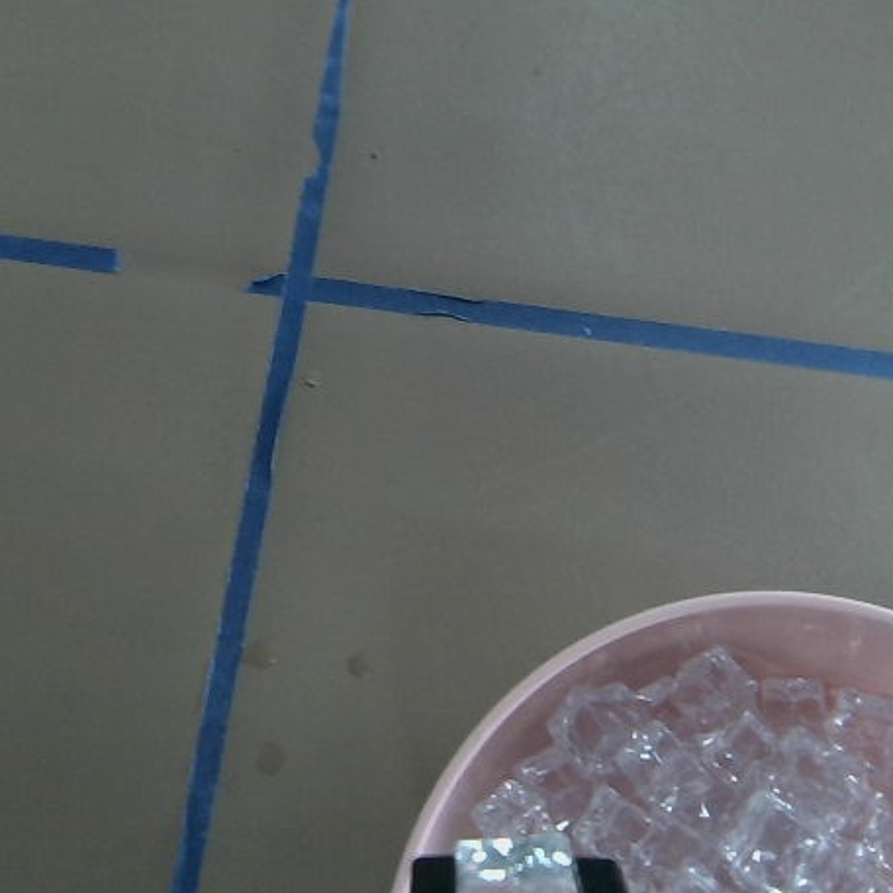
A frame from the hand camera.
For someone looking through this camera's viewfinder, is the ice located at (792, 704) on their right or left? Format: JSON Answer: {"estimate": "right"}
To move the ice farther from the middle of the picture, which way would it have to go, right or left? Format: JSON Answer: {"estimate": "right"}
